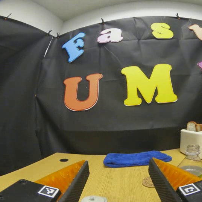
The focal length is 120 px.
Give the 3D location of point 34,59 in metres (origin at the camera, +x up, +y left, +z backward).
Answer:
(0.430, 0.610, -0.916)

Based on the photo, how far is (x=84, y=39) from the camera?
980 mm

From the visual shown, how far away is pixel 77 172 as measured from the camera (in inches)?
4.28

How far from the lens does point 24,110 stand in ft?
2.558

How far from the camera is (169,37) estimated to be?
0.724 m

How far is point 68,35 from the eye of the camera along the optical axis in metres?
1.070

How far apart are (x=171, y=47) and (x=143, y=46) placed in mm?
224

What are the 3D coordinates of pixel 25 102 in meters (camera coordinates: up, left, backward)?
(0.006, 0.586, -0.800)

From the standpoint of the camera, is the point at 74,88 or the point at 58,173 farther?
the point at 74,88

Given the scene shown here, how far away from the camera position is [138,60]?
74.9 centimetres

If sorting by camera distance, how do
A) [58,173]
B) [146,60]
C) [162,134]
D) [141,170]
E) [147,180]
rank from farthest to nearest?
1. [146,60]
2. [162,134]
3. [141,170]
4. [147,180]
5. [58,173]

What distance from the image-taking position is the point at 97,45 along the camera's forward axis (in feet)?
2.994

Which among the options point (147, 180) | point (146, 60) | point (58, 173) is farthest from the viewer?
point (146, 60)

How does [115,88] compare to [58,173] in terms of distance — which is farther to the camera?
[115,88]

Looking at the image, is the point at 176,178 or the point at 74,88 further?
the point at 74,88

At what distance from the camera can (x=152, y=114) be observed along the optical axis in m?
0.638

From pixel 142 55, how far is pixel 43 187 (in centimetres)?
88.2

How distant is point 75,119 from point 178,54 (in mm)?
899

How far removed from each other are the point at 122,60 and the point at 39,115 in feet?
2.516

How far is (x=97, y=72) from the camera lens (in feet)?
2.750

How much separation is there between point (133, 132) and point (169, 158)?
0.271 metres

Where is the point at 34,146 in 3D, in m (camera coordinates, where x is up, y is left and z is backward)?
(-0.372, 0.525, -0.757)

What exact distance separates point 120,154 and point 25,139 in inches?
26.93
